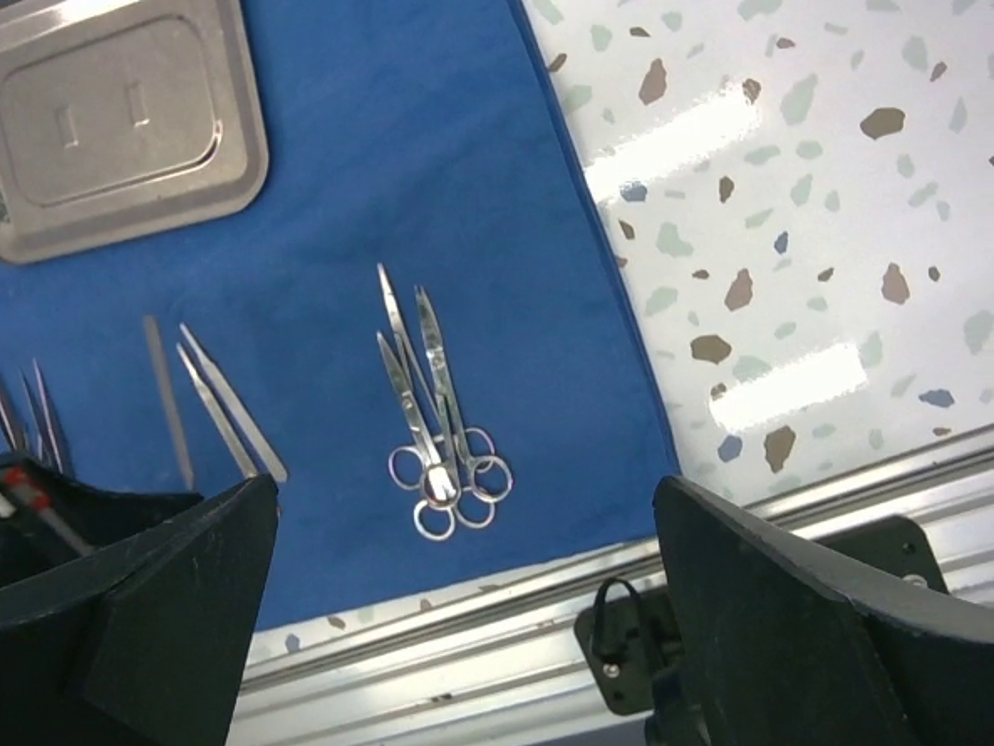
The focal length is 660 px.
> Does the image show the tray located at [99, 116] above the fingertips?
Yes.
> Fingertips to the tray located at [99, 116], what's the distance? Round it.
The tray located at [99, 116] sits 43 cm from the gripper's fingertips.
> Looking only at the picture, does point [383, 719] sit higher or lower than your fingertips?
Point [383, 719] is lower in the picture.
